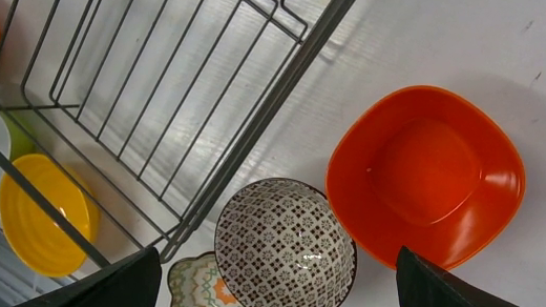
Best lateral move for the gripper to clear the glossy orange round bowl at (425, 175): left.
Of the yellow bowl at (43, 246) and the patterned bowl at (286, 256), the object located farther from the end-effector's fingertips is the yellow bowl.
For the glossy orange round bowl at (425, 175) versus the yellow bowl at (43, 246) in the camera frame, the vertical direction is up.
